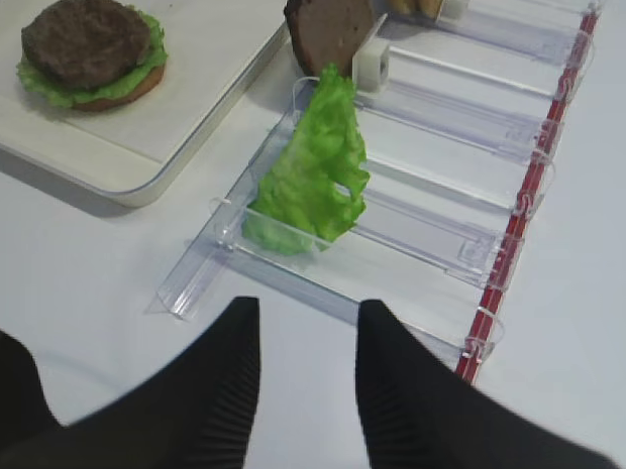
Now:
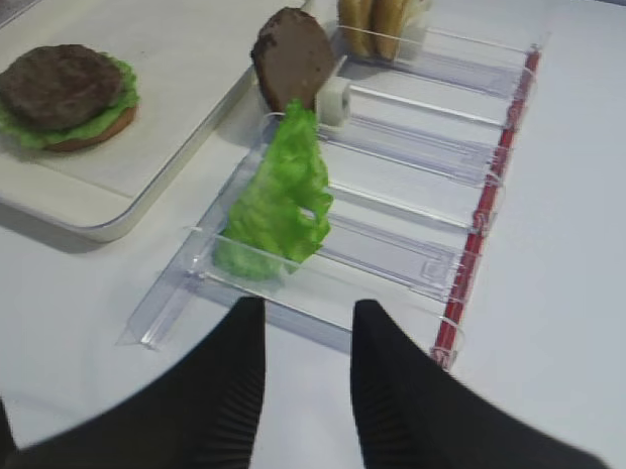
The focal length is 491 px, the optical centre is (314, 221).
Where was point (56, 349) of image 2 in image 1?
[85, 316]
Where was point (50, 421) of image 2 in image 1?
[81, 388]
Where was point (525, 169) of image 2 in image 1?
[576, 146]
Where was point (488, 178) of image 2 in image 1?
[535, 154]
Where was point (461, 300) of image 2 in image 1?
[500, 287]
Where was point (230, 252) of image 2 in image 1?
[260, 226]
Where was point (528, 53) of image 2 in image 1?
[584, 15]
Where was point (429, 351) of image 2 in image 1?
[462, 342]
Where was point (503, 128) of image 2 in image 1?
[553, 99]
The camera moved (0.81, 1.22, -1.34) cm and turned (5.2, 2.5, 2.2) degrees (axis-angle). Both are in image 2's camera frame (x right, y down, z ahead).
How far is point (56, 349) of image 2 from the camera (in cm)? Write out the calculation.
In image 1: (85, 316)
Lens distortion: small
With the camera's turn undone = (85, 316) rotated by (-5.2, -2.5, -2.2) degrees = (58, 375)
Shift in y = 375 - 349 = 26 px
Pixels from centre = 375 - 221 = 154 px
Depth = (focal length × move down - pixels from centre × move ahead) / shift = (491 × 1.22 - 154 × (-1.34)) / 26 = (599.02 - (-206.36)) / 26 = 805.38 / 26 = 31.0 cm
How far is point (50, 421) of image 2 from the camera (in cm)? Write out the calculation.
In image 1: (81, 388)
Lens distortion: small
With the camera's turn undone = (81, 388) rotated by (-5.2, -2.5, -2.2) degrees = (53, 454)
Shift in y = 454 - 421 = 33 px
Pixels from centre = 454 - 221 = 233 px
Depth = (focal length × move down - pixels from centre × move ahead) / shift = (491 × 1.22 - 233 × (-1.34)) / 33 = (599.02 - (-312.22)) / 33 = 911.24 / 33 = 27.6 cm
